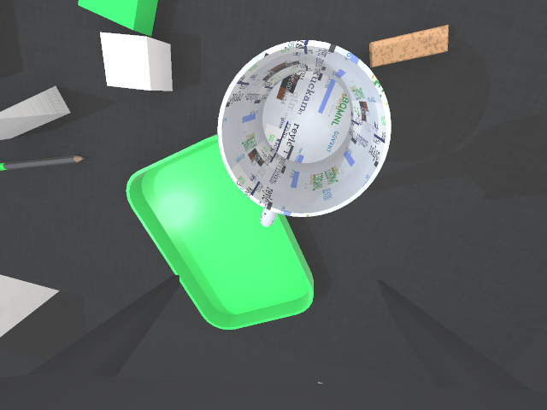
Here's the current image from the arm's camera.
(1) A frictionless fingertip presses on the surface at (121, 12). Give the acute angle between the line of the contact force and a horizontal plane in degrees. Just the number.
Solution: 90
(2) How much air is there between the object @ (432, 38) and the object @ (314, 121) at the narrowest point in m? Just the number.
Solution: 0.02
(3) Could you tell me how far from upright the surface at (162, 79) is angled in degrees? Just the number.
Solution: 0
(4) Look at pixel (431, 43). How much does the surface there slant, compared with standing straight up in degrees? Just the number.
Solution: 90
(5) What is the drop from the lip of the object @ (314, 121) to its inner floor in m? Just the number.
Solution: 0.11
